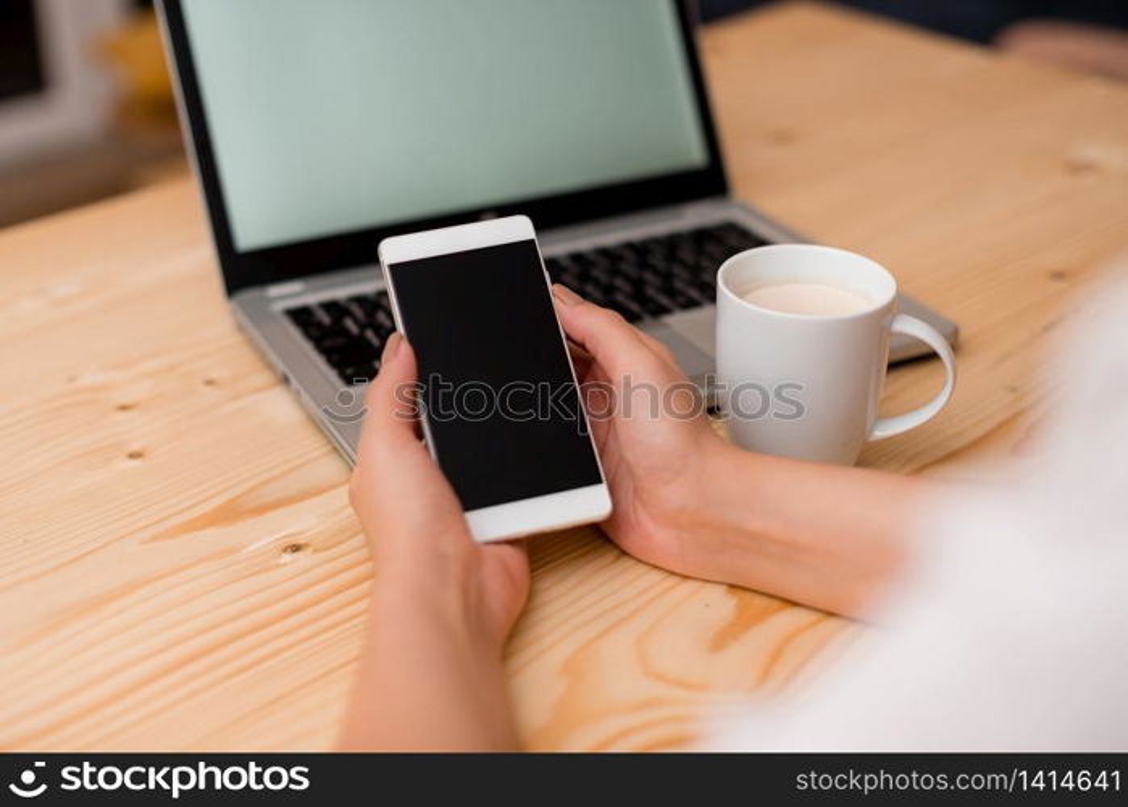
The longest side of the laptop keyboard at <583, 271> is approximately 25.2cm.
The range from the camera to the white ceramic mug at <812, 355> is 79.6cm.
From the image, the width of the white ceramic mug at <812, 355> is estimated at 10.2cm.
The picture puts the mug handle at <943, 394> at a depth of 82.6cm.
